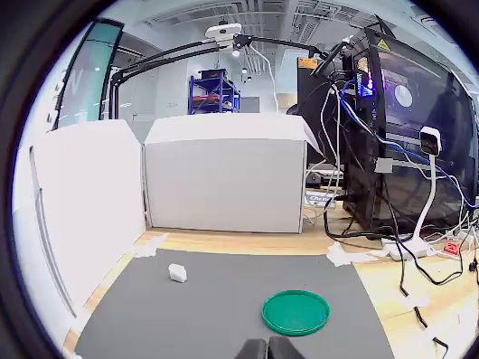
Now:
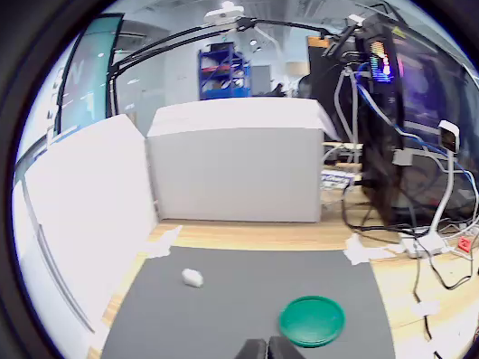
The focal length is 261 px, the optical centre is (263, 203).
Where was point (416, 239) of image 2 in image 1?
[399, 243]
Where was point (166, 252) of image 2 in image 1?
[153, 253]
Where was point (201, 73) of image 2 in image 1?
[192, 101]
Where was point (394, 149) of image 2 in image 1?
[376, 159]
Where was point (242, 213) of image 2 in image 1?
[228, 222]
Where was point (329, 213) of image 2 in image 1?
[311, 226]
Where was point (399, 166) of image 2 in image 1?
[380, 174]
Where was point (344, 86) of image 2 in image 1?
[330, 103]
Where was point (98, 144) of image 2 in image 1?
[100, 138]
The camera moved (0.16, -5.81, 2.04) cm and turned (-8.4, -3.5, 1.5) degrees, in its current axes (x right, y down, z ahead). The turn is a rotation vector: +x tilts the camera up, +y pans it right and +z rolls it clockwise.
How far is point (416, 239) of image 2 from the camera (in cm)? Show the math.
In image 1: (399, 243)
Lens distortion: too large to triangulate
Depth by eye ≈ 40.2 cm
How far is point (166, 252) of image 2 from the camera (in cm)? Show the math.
In image 1: (153, 253)
Lens distortion: too large to triangulate
Depth by eye ≈ 43.2 cm
